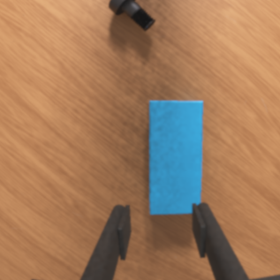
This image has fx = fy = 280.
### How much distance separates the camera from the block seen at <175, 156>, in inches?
approximately 10.0in

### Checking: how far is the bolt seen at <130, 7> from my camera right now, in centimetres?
approximately 24.8cm

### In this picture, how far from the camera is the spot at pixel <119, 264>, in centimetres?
approximately 30.7cm

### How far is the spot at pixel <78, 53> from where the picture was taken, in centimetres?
approximately 27.7cm

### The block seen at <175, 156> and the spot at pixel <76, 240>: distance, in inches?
approximately 6.0in

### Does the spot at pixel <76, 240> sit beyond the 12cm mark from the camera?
yes

